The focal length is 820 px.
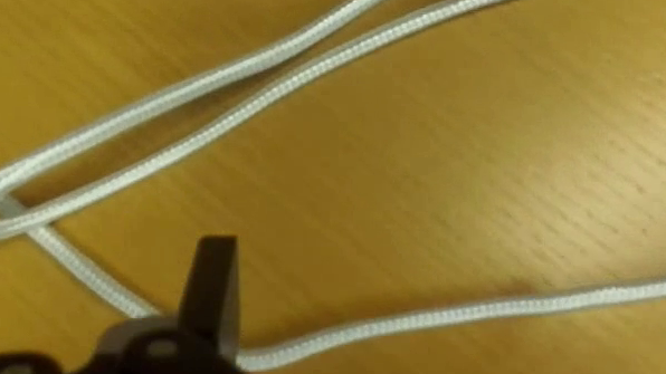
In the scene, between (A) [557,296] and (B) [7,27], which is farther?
(B) [7,27]

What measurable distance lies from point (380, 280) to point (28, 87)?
131 millimetres

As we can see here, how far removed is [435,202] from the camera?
254 mm

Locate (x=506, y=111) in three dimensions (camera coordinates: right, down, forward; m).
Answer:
(0.054, -0.024, 0.255)

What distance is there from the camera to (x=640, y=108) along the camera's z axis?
0.252 metres

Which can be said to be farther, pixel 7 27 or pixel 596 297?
pixel 7 27

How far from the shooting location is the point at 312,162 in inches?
10.13

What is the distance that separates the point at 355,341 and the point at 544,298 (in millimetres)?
58

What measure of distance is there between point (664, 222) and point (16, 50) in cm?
21.2

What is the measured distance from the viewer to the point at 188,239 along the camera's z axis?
0.257 meters

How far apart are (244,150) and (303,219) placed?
29 millimetres

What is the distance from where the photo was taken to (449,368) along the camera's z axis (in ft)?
0.815

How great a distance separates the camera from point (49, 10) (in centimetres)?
26.8

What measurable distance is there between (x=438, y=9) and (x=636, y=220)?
87mm

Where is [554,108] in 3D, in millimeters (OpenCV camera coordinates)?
(68, -24, 254)

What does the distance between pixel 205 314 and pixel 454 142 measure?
14.4cm

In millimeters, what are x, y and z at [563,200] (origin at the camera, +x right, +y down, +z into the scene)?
(70, 4, 251)

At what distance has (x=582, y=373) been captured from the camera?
24.5cm

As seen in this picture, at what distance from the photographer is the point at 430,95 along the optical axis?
0.257 m

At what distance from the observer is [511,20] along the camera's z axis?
0.846ft
